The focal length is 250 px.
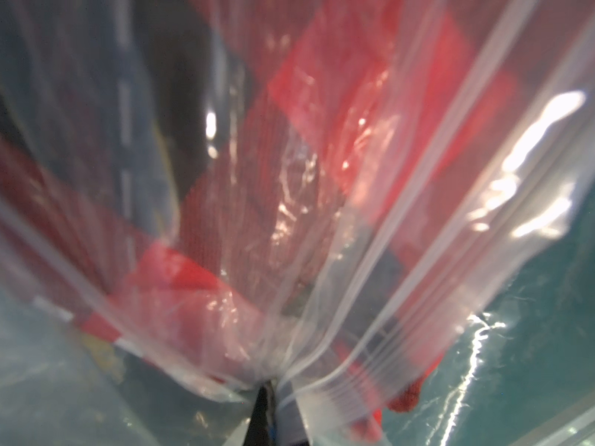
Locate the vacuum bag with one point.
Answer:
(540, 115)

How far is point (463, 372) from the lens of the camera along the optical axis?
0.417 feet

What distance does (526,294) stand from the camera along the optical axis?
0.394 feet

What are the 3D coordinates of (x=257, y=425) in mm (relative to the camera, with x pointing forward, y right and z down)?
(68, -11, 52)

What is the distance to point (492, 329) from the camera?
0.402 ft

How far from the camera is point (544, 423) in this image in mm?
153

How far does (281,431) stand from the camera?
0.219 ft

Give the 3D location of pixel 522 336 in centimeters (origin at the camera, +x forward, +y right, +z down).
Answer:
(13.2, 11.0, 5.2)

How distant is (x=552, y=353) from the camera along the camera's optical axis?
140 mm

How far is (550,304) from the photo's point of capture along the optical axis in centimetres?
12.9

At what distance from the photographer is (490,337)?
0.407 ft
